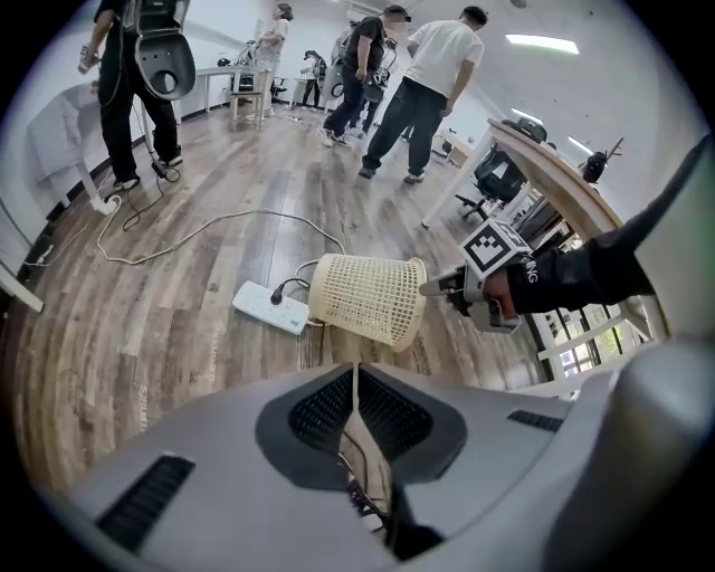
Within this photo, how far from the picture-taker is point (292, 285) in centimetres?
53.7

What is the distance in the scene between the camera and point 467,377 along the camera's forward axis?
1.827 feet

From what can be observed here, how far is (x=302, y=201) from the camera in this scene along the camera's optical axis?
79.1 cm

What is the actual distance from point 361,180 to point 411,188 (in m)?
0.58

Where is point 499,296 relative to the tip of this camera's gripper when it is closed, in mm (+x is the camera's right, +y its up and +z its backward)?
(197, 34, -88)

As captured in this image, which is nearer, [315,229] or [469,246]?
[469,246]

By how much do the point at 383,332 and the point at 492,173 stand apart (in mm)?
1837

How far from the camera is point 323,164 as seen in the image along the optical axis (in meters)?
1.13

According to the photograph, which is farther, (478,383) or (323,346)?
(478,383)

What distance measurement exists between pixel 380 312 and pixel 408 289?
0.08 meters

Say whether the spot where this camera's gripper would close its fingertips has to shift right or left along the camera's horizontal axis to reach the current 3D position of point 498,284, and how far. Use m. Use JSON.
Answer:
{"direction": "right", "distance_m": 0.189}

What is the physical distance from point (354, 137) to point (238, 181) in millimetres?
2155

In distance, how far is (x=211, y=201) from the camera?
0.60m

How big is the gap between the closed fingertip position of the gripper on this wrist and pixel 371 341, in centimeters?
43.9

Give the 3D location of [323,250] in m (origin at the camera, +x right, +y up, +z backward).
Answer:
(-0.133, 0.129, -0.660)

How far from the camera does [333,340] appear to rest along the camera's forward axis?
488mm

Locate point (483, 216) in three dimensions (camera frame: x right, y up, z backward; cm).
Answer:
(145.4, 76.7, -159.2)

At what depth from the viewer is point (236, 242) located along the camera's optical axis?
54.4cm

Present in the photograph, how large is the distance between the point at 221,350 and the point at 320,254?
462 millimetres

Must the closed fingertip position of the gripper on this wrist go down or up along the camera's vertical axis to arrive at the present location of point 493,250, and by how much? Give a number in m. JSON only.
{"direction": "up", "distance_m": 0.097}

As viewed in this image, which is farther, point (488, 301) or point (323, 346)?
point (323, 346)

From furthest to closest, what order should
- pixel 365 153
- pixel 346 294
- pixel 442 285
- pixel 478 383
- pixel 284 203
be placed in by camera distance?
pixel 365 153 → pixel 284 203 → pixel 478 383 → pixel 346 294 → pixel 442 285

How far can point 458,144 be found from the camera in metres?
2.70

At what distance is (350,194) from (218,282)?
2.816 ft

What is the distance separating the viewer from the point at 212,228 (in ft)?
1.76

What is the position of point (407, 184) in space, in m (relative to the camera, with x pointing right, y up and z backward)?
(0.489, 0.948, -1.456)

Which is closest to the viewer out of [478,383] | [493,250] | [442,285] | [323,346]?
[493,250]
